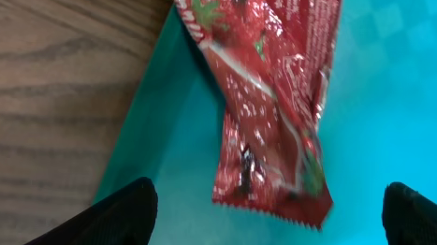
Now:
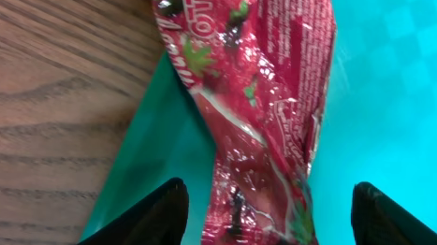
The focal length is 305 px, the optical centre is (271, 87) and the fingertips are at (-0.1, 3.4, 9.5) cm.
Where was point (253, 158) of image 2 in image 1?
[263, 113]
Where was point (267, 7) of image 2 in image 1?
out of view
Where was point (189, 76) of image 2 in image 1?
[198, 30]
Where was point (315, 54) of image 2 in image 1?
[324, 8]
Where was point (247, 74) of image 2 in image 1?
[255, 29]
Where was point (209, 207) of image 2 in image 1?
[219, 164]
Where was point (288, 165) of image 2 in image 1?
[298, 118]
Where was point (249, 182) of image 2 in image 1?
[259, 137]
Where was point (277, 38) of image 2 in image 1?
out of view
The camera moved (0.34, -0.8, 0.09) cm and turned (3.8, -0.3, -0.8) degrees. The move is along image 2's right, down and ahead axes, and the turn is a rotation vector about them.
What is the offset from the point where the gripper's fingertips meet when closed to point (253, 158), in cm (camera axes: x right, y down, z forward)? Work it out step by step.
Match in image 1: (263, 113)
Lens distortion: small
Without the rotation = (263, 113) rotated by (-3.8, 0.3, 0.8) degrees = (264, 133)
Parallax in y = 133 − 158 = -25 px
Pixels from centre = 133 − 87 = 46 px
Depth = (focal length × move down − pixels from centre × move ahead) ÷ parallax = (305 × (-0.8) − 46 × 0.09) ÷ (-25) = (-244 − 4.14) ÷ (-25) = -248.14 ÷ (-25) = 9.9 cm
Right of the camera = (x − centre x) × depth ÷ focal length = (253 − 271) × 9.9 ÷ 305 = -0.6 cm
Down from the camera = (y − centre y) × depth ÷ focal length = (158 − 87) × 9.9 ÷ 305 = 2.3 cm
From the fingertips = (right, down, depth) − fingertips = (-0.6, 2.3, 9.9) − (-0.1, 3.4, 9.5) = (-0.5, -1.1, 0.4) cm
Between the fingers? maybe
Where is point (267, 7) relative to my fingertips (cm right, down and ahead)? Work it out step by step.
Match in image 1: out of view, so can't triangulate
Depth ≈ 9.4 cm
Right of the camera = (x − centre x) × depth ÷ focal length = (267 − 271) × 9.4 ÷ 305 = -0.1 cm
Down from the camera = (y − centre y) × depth ÷ focal length = (7 − 87) × 9.4 ÷ 305 = -2.5 cm
From the fingertips = (right, down, depth) − fingertips = (-0.1, -2.5, 9.4) − (-0.1, 3.4, 9.5) = (0.0, -5.9, -0.1) cm
Between the fingers? no
